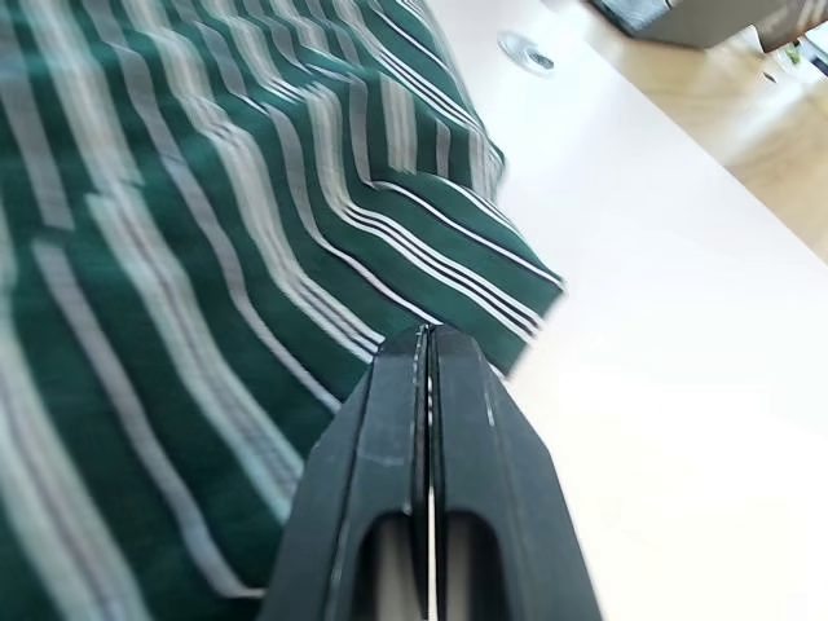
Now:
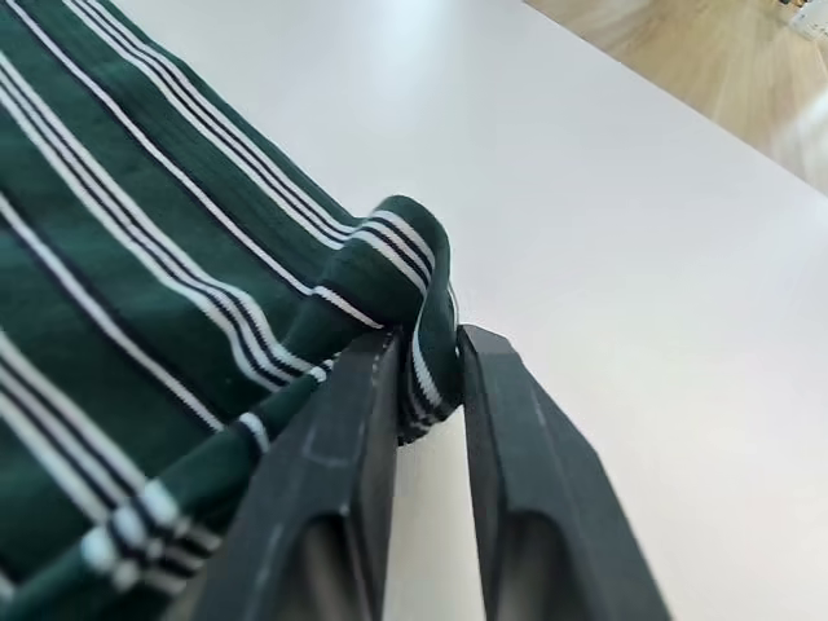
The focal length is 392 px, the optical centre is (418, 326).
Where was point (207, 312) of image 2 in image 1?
[533, 317]
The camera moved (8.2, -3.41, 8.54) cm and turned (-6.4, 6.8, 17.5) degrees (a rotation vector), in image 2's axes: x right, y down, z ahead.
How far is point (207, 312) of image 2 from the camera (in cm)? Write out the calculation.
Match in image 1: (533, 317)
Lens distortion: small
Corrected for the turn = (533, 317) rotated by (6.4, -6.8, -17.5) degrees = (471, 247)
Disparity in x = 471 - 207 = 264 px
Pixels from centre = 471 - 418 = 53 px
Depth = (focal length * move right - pixels from centre * move ahead) / disparity = (392 * 8.2 - 53 * 8.54) / 264 = (3214.4 - 452.62) / 264 = 2761.78 / 264 = 10.5 cm
